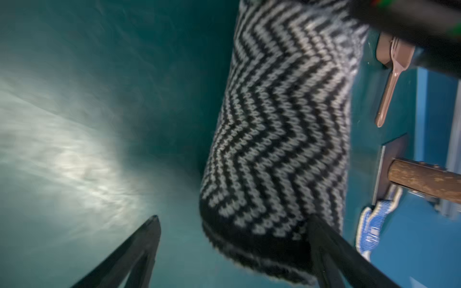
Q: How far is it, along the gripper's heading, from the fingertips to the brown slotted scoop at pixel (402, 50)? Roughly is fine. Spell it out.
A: twenty-five centimetres
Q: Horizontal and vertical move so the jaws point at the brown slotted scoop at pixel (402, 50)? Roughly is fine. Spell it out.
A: right by twenty-nine centimetres / up by nine centimetres
